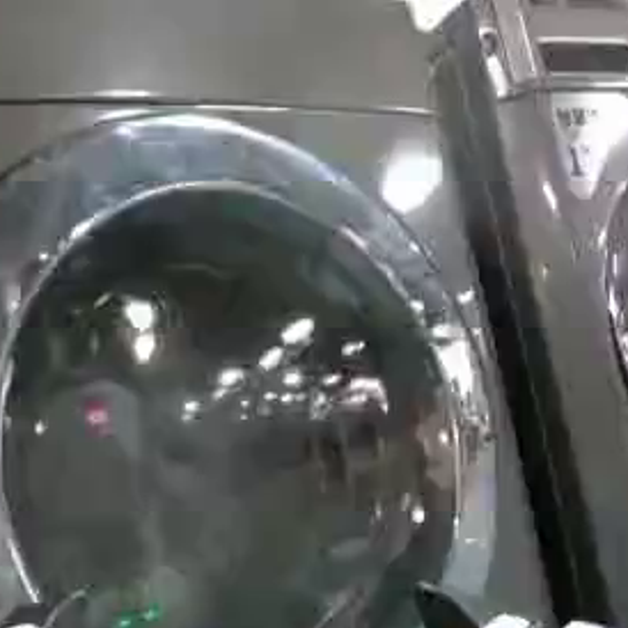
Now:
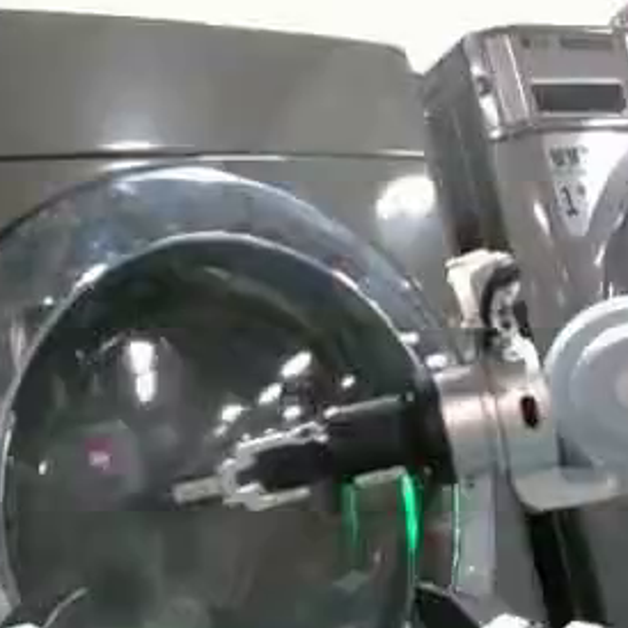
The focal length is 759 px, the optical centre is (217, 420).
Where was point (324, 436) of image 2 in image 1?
moved
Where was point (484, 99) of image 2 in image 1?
[491, 57]
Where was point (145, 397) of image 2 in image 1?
[143, 357]
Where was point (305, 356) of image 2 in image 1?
[308, 319]
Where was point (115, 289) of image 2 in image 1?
[113, 239]
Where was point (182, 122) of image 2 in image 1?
[185, 69]
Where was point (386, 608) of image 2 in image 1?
[383, 574]
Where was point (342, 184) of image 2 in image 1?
[347, 139]
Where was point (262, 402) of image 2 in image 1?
[262, 366]
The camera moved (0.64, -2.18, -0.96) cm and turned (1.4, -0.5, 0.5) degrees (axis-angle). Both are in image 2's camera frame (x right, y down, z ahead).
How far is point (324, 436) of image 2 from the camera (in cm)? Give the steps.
Same point in image 1: it moved, so can't triangulate
Depth by eye ≈ 43.0 cm
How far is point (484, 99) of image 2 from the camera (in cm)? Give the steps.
Same point in image 1: (491, 57)
Lens distortion: small
Corrected for the turn = (491, 57) rotated by (-1.4, 0.5, -0.5) degrees = (492, 76)
Disparity in y = 76 − 99 = -23 px
Pixels from centre = 76 − 420 = -344 px
Depth = (focal length × move down − pixels from centre × move ahead) ÷ disparity = (759 × (-2.18) − (-344) × (-0.96)) ÷ (-23) = (-1654.62 − 330.24) ÷ (-23) = -1984.86 ÷ (-23) = 86.3 cm
